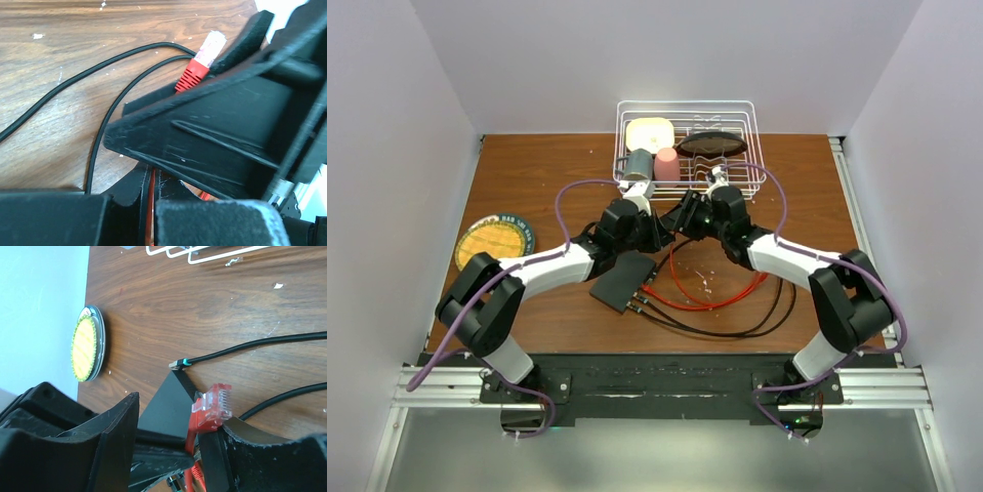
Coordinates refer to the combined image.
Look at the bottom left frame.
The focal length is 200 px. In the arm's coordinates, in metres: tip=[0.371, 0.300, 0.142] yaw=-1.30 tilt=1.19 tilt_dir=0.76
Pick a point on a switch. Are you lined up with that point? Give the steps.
Switch: pixel (166, 407)
Spot straight below the gripper: (248, 394)
Offset right in the image ≈ -0.116 m
Offset up in the image ≈ -0.022 m
Image right, in the arm's axes = (cos(yaw), sin(yaw)) = (cos(-1.30), sin(-1.30)) = (0.267, -0.964)
Image up, in the arm's axes = (-sin(yaw), cos(yaw)) = (0.964, 0.267)
Move = offset right · image right + offset up · image up = -0.116 · (0.267, -0.964) + (-0.022) · (0.964, 0.267) = (-0.052, 0.106) m
Target = tip + move = (0.371, 0.300) + (-0.052, 0.106) = (0.319, 0.406) m
Length of the move = √((-0.052)² + 0.106²) = 0.118 m
Lined up (within 0.02 m)? 0.118 ≥ 0.02, so no
